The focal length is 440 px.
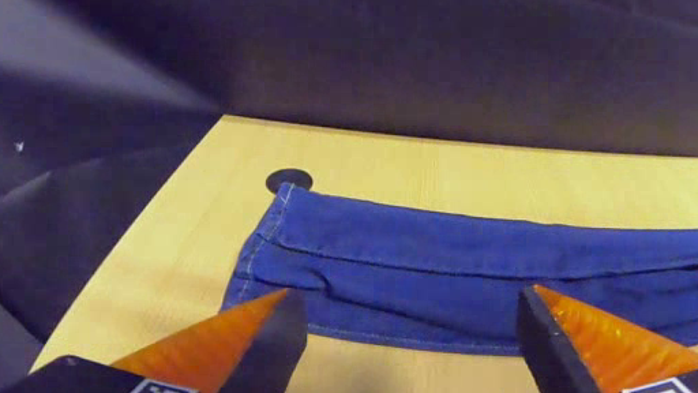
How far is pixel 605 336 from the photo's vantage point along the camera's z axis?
0.363 ft

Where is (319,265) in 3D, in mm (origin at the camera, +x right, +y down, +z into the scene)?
(-28, 74, 408)

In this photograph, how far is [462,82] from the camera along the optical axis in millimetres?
483

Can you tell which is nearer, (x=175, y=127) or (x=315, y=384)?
(x=315, y=384)

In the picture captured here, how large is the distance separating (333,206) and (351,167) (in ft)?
0.306

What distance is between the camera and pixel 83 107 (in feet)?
1.761

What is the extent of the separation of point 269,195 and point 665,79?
1.681 feet

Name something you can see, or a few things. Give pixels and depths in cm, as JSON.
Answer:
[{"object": "blue jeans", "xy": [498, 269], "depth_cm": 40.0}, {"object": "cuffs", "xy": [280, 243], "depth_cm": 42.6}]

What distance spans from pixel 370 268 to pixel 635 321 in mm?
260

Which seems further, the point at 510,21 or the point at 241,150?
the point at 241,150

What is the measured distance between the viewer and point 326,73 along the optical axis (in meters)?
0.505

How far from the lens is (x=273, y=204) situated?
477 millimetres

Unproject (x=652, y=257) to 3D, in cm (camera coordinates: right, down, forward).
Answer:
(31.6, 9.4, 38.7)

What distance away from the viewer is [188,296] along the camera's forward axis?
37.4 cm

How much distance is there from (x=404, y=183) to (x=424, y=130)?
98 millimetres

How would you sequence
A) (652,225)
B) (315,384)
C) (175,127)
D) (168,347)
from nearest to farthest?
(168,347) → (315,384) → (652,225) → (175,127)

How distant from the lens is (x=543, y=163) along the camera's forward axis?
1.818ft

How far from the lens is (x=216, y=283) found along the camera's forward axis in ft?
1.286
